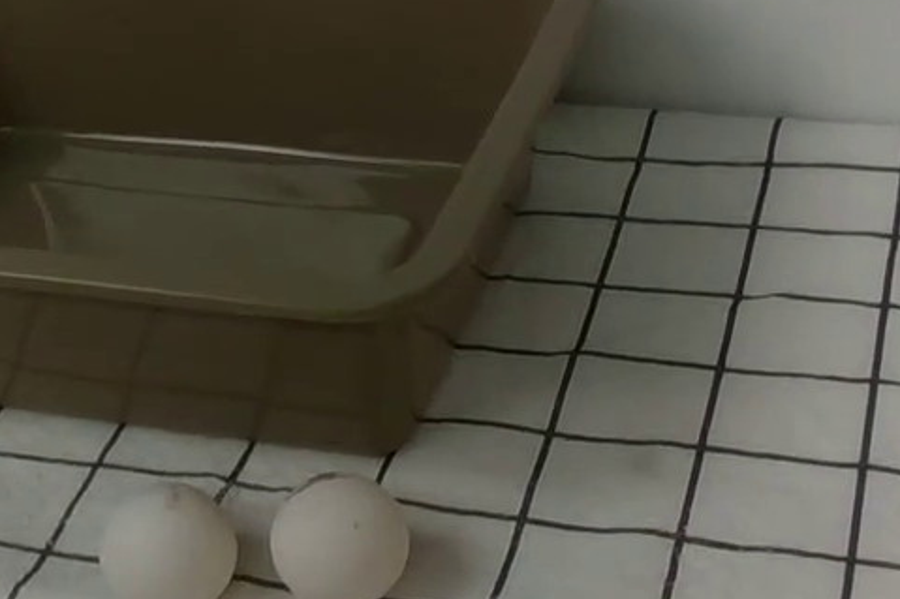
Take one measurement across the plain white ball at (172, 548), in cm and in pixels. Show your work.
Physical size: about 3.6 cm
Opposite edges: (113, 589), (222, 516)
Size in the image = sqrt((222 - 113)^2 + (589 - 516)^2) = 131 px
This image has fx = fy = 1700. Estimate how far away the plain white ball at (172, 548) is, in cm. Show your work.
Depth = focal length * physical size / size in the image = 1700 * 3.6 / 131 = 46.7 cm
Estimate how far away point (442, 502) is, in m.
0.497
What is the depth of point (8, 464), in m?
0.534
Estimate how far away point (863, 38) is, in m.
0.622
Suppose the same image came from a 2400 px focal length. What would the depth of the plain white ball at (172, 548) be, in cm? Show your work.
Depth = focal length * physical size / size in the image = 2400 * 3.6 / 131 = 66.0 cm
